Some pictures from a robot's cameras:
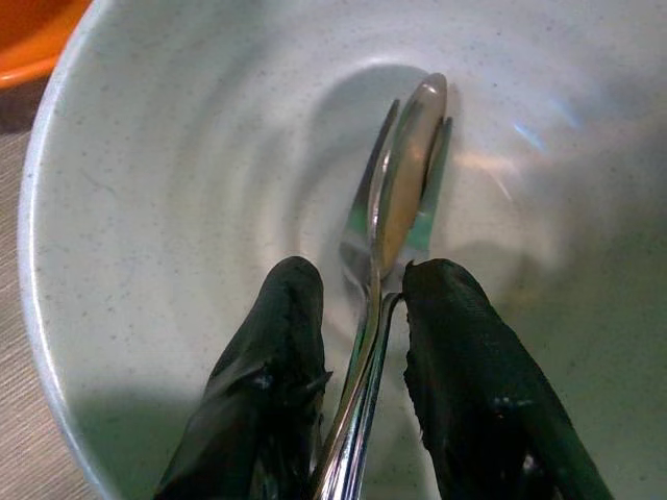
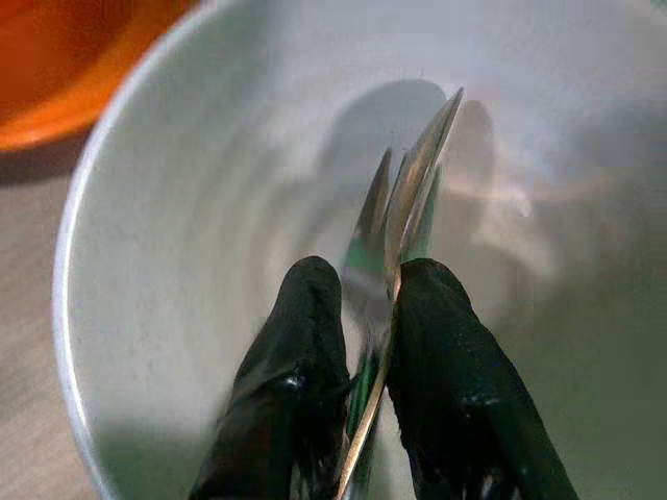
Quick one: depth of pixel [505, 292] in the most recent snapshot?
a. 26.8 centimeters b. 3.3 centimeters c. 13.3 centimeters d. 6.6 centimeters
c

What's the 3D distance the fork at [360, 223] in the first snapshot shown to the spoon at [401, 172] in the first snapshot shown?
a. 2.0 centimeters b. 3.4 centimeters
a

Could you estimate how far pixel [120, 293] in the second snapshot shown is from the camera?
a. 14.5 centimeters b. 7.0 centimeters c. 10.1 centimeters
c

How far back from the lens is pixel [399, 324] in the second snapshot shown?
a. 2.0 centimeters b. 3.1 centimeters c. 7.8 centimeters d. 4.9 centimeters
c

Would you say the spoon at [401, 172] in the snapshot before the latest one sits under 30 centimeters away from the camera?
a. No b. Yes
b

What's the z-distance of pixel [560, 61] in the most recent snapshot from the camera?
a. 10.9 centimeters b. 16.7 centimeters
a

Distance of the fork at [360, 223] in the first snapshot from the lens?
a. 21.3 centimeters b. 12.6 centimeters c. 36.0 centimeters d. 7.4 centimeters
b

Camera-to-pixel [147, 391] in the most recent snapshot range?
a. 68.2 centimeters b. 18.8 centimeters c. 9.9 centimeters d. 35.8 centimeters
c

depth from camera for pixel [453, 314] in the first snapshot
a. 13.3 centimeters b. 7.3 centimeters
b

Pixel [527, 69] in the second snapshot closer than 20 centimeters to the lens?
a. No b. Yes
b

